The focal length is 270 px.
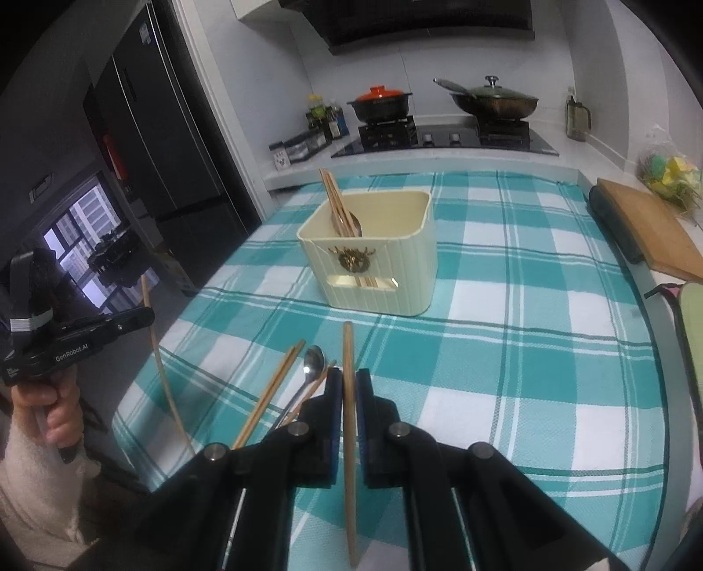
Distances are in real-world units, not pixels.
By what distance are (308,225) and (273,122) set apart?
830mm

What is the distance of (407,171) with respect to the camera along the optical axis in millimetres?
686

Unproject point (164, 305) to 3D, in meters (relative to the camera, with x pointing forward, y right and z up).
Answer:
(2.146, -1.729, -0.019)

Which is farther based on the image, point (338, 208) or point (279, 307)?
point (279, 307)

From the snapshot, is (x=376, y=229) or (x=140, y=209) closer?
(x=376, y=229)

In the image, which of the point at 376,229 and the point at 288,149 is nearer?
the point at 376,229

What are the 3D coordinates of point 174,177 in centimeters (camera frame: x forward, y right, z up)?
(96.8, -80.3, 58.8)

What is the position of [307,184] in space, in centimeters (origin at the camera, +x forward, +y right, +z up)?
(84.3, -13.3, 40.4)

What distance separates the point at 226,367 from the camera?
0.37 meters

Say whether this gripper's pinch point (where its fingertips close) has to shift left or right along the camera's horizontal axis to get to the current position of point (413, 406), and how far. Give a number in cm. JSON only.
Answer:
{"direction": "right", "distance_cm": 7.0}

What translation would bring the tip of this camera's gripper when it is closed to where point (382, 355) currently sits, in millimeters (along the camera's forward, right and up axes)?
(193, 42, -27)

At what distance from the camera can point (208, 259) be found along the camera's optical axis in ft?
4.45

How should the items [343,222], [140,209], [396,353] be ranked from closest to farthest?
[396,353] → [343,222] → [140,209]

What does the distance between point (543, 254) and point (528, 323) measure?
0.521 ft

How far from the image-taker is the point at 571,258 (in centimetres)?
33.1

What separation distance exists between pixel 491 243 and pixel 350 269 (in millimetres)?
268

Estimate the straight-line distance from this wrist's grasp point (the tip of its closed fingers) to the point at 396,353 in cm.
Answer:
20.1

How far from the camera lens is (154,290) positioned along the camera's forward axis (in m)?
2.51

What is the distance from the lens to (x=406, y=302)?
337mm

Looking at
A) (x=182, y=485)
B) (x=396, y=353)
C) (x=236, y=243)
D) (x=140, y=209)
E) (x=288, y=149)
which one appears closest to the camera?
(x=182, y=485)

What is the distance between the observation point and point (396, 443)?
0.238 feet

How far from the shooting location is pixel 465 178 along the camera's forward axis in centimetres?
59.9

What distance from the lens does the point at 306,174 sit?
2.665 feet

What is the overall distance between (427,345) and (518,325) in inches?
4.85

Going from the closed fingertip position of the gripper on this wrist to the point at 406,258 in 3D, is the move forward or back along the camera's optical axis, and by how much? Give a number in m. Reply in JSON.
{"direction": "forward", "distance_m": 0.156}

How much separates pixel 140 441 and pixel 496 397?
512 mm

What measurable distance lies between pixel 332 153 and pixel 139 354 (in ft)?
7.35
